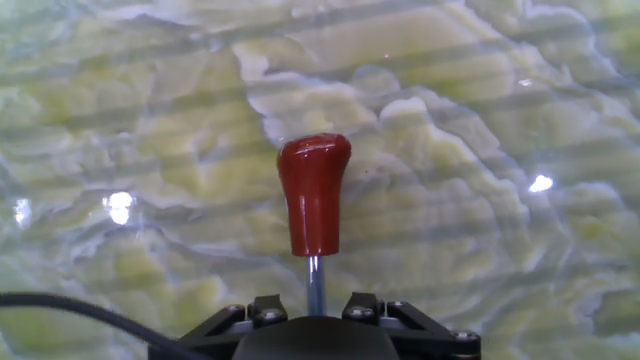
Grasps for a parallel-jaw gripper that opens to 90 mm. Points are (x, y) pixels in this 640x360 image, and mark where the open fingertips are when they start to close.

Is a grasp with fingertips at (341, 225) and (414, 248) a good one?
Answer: No

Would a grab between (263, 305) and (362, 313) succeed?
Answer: No

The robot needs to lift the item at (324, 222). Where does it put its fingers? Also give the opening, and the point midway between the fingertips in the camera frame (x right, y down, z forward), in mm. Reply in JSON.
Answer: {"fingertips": [[270, 209], [358, 220]], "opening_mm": 57, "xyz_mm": [-6, 26, 293]}

